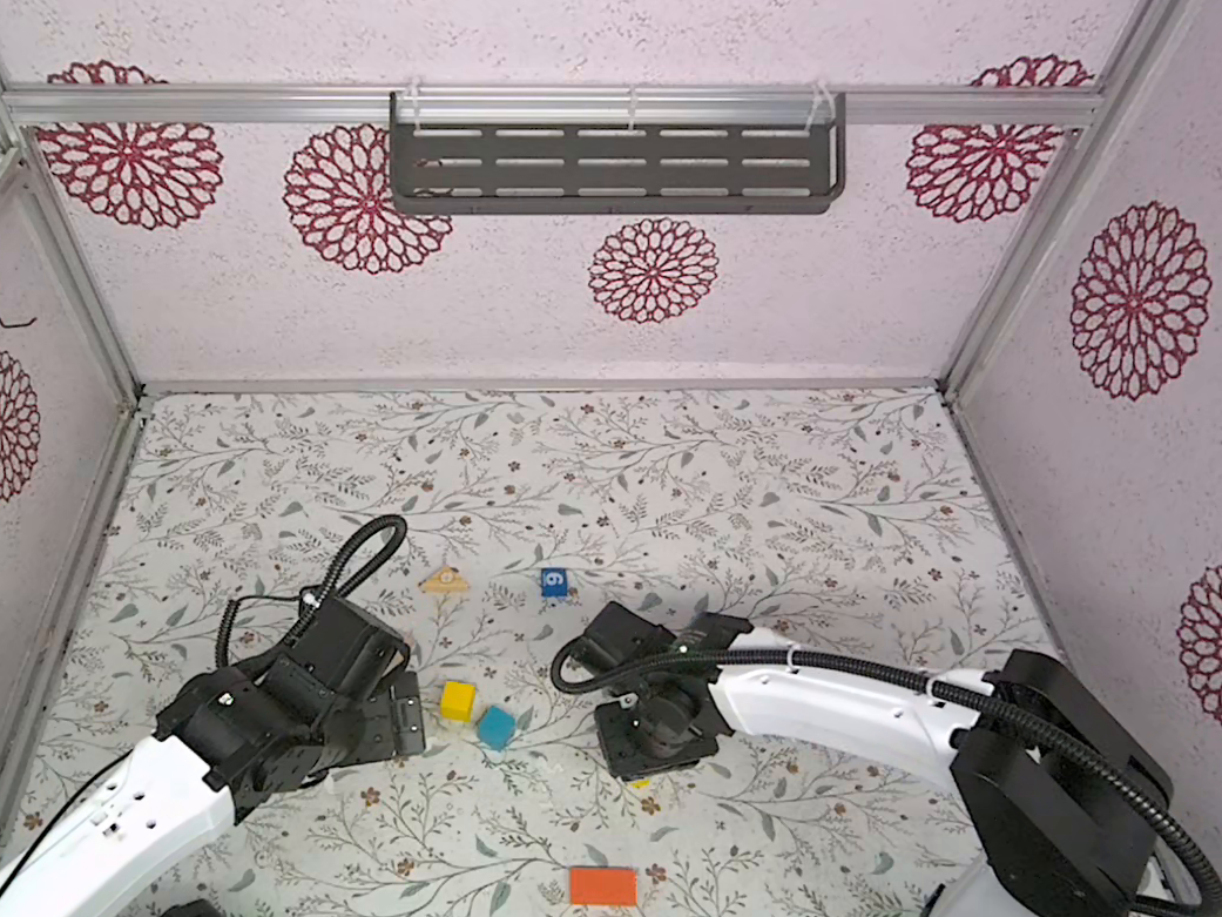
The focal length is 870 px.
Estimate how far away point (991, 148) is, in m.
1.014
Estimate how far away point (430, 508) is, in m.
1.106
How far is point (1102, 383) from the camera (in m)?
0.992
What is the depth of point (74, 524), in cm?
115.2
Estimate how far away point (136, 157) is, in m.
1.009
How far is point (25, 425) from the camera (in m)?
1.038
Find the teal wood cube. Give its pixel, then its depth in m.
(495, 727), 0.924 m
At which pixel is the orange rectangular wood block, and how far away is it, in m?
(587, 885), 0.820 m
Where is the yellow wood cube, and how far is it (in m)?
(458, 700), 0.913 m
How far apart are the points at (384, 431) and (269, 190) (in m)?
0.338
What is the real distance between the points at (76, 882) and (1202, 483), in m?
1.009
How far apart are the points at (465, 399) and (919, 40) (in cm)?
68.1
